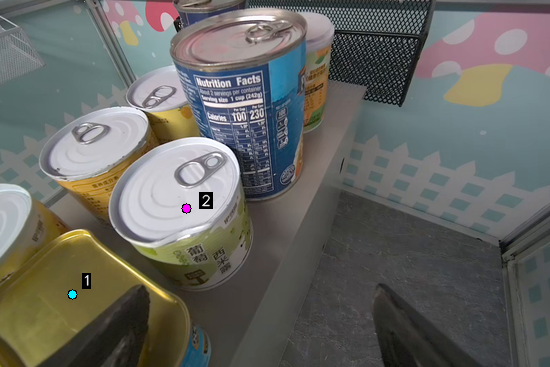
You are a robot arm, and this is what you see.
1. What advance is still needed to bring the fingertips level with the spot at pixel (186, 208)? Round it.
roughly 4 centimetres
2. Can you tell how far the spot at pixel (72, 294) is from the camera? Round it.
roughly 11 centimetres
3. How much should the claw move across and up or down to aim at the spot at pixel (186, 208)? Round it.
left by 4 centimetres, then up by 1 centimetre
